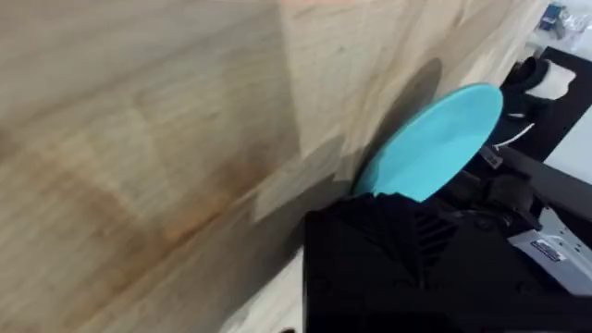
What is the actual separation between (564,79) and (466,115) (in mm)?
1486

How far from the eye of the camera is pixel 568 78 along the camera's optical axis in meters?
1.30

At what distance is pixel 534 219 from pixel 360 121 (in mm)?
459

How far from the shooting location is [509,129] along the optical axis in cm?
151.6

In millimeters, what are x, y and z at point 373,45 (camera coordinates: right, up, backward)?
(28, 44, -120)

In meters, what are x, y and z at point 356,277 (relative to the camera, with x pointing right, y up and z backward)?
(0.024, -0.042, -0.130)

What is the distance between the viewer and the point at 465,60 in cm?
28.3

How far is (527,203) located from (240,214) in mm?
527

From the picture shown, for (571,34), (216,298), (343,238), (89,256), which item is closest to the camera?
(89,256)

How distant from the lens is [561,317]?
100mm

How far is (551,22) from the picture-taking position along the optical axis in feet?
5.89

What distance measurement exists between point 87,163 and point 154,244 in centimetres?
3.1

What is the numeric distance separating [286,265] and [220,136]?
0.11 m

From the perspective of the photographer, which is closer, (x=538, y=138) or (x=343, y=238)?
(x=343, y=238)

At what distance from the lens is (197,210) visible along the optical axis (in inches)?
3.38

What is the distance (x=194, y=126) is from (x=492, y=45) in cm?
39.8

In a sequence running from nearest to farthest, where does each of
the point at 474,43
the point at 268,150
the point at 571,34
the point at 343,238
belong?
the point at 268,150
the point at 343,238
the point at 474,43
the point at 571,34

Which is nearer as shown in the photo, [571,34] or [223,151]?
[223,151]

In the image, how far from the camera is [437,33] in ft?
0.58

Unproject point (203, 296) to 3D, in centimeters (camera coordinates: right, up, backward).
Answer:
(-3.0, -4.3, -11.5)

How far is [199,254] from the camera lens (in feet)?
0.32

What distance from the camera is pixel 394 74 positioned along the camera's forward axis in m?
0.15

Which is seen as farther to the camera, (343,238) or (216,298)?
(343,238)
